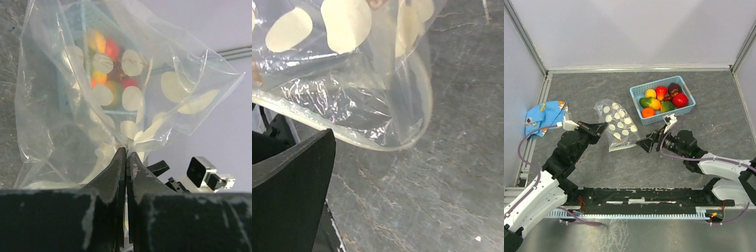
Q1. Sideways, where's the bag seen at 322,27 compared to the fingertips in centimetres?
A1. left 4.8

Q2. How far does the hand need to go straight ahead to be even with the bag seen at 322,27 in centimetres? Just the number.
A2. 4.1

